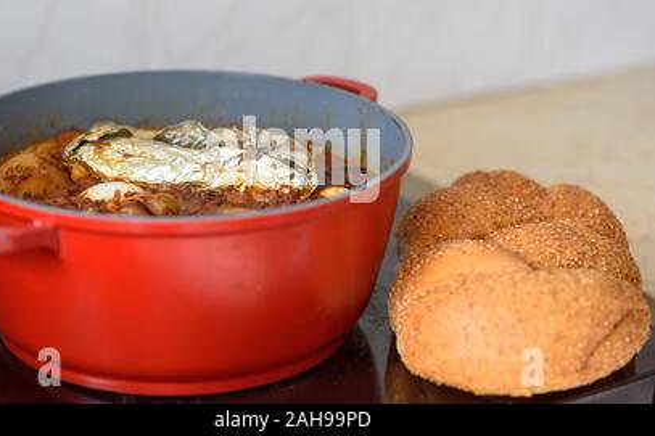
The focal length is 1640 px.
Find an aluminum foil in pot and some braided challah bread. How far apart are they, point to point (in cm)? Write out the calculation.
Aluminum foil in pot: pixel (195, 158), depth ≈ 98.9 cm
Braided challah bread: pixel (515, 288), depth ≈ 90.4 cm
Difference in the image plane ≈ 19.6 cm
Depth difference = 98.9 − 90.4 = 8.5 cm
Distance = √(difference in the image plane² + depth difference²) = √(19.6² + 8.5²) = 21.4 cm
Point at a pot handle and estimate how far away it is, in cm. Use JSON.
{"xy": [345, 86], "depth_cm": 110.7}
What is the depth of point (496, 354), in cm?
89.4
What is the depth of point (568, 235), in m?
0.97
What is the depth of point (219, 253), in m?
0.86
